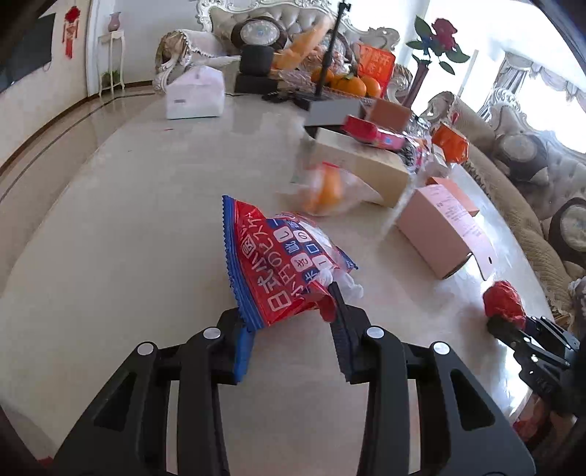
Check whether point x=372, y=286 lies at a greater depth than point x=252, y=215.
Answer: yes
At what distance from the camera does point x=258, y=294 appear?
Answer: 90mm
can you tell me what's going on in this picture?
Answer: a black gripper is holding a shiny red and blue snack packet over a big pale table cluttered with boxes, fruit and other bits, with ornate tufted sofas behind it.
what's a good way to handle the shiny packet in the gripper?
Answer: hold it lightly by its edge so you don't crush what's inside or tear the wrapper.
Which one is closer to the lens, the white tissue box at x=193, y=91 or point x=247, y=69, in this image?
Answer: the white tissue box at x=193, y=91
does the camera sit more than 69mm from the marble table at x=128, y=238
Answer: yes
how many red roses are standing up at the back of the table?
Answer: there's just one red rose.
